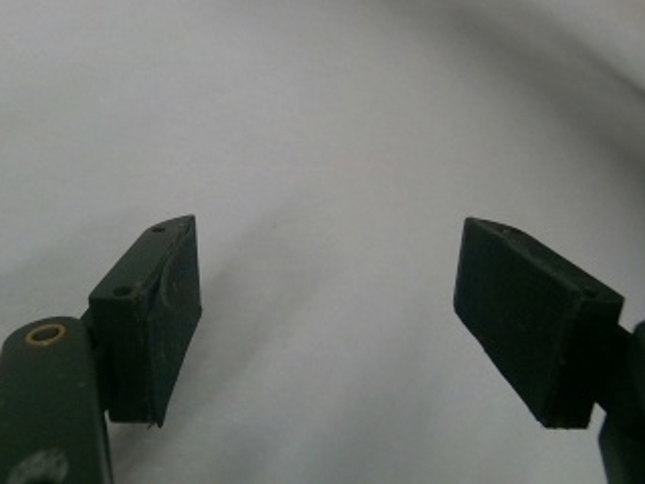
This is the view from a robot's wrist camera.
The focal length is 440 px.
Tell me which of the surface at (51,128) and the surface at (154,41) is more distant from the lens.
Ranking the surface at (51,128) and the surface at (154,41) by depth, the farther comes out as the surface at (154,41).

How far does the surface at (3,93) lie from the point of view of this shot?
The surface at (3,93) is at a depth of 12.8 centimetres.

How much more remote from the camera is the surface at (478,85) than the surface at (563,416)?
The extra depth of the surface at (478,85) over the surface at (563,416) is 16.9 centimetres.

